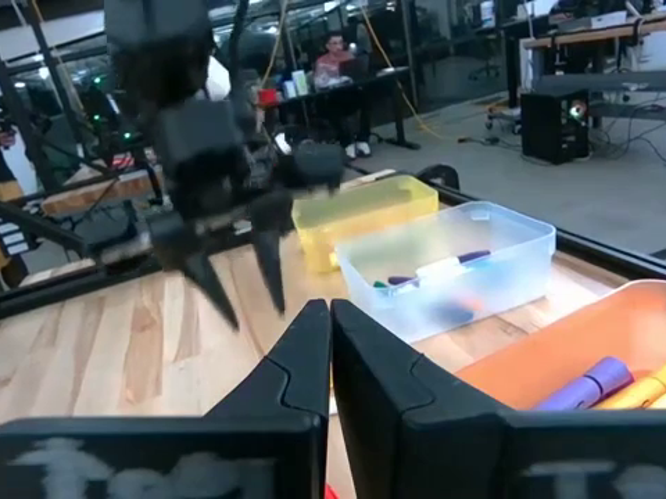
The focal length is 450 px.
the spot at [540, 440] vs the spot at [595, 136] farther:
spot at [595, 136]
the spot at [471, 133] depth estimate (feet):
14.6
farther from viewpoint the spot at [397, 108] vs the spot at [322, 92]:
spot at [397, 108]
